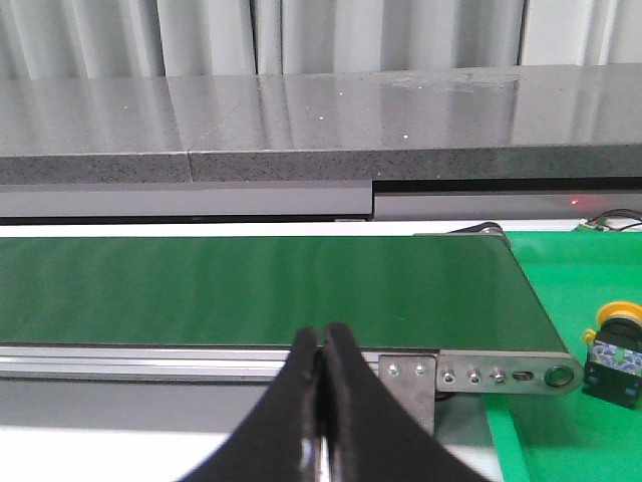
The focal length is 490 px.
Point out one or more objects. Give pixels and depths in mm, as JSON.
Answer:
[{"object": "bright green mat", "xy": [562, 442], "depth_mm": 314}, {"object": "green conveyor belt", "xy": [252, 286], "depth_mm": 369}, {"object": "button", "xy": [614, 353], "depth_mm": 343}]

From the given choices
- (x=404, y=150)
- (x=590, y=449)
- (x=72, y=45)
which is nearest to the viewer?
(x=590, y=449)

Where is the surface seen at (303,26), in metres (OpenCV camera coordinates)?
(-0.032, -0.449, 1.101)

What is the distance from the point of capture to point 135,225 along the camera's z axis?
2.125 ft

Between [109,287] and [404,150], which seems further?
[404,150]

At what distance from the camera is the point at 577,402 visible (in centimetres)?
34.3

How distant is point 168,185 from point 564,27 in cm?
92.4

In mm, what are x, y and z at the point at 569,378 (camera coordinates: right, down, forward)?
(146, 86, 290)

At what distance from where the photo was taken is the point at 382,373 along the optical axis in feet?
0.987

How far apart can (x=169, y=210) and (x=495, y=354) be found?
470 millimetres

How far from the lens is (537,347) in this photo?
29.2 centimetres

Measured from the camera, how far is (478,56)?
44.21 inches

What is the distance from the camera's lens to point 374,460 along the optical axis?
64 mm

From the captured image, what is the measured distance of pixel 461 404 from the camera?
349 mm

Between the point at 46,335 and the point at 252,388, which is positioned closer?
the point at 46,335

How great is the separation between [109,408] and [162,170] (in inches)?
12.62

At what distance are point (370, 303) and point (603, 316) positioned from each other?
7.71 inches

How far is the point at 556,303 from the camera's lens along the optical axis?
44.6 cm
